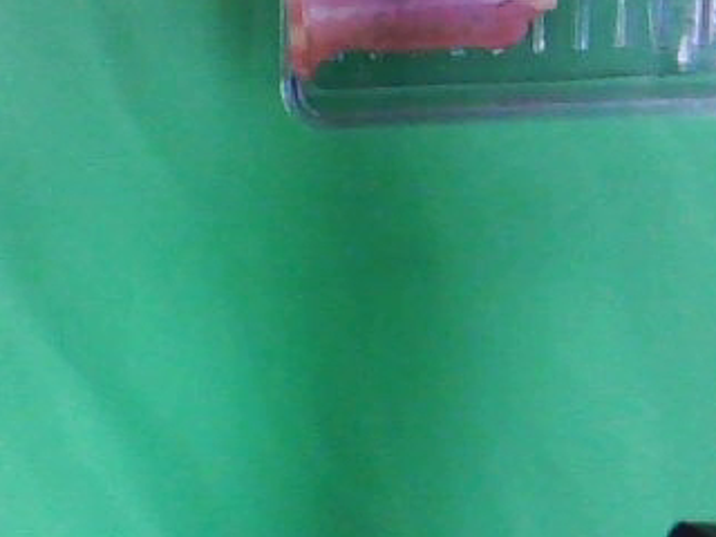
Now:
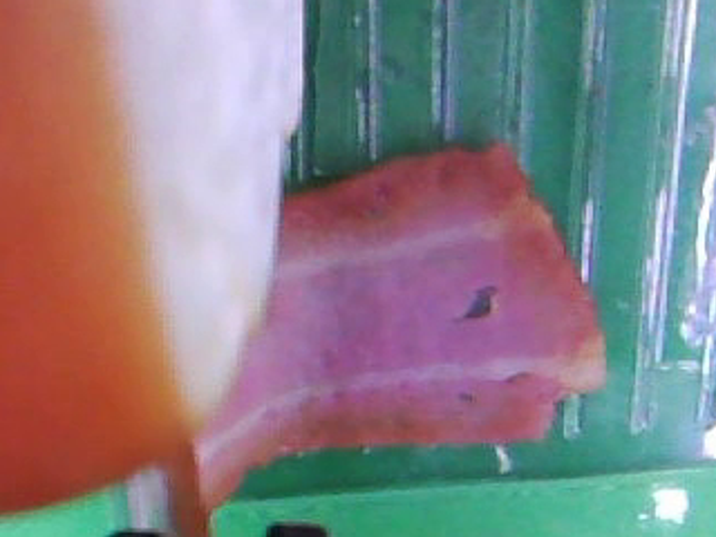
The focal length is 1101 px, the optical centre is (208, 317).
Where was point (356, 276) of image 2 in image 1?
out of view
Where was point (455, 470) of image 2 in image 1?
[466, 78]
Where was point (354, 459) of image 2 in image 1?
[405, 64]
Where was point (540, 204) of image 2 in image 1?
out of view
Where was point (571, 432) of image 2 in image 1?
[538, 48]
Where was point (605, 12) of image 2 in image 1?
out of view
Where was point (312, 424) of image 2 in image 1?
[380, 31]
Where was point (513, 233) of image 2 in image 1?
out of view
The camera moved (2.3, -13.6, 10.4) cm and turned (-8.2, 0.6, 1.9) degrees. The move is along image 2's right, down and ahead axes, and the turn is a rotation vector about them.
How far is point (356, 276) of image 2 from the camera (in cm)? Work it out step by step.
In image 1: out of view, so can't triangulate
Depth ≈ 16.6 cm
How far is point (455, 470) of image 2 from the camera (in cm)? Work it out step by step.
In image 1: (466, 78)
Lens distortion: small
Corrected for the turn = (466, 78) rotated by (8.2, -0.6, -1.9) degrees = (454, -101)
Parallax in y = -101 - 470 = -571 px
Pixels from centre = -101 - 317 = -418 px
Depth = (focal length · move down - pixels from centre · move ahead) / parallax = (1101 · (-13.6) - (-418) · 10.4) / (-571) = (-14973.6 - (-4347.2)) / (-571) = -10626.4 / (-571) = 18.6 cm
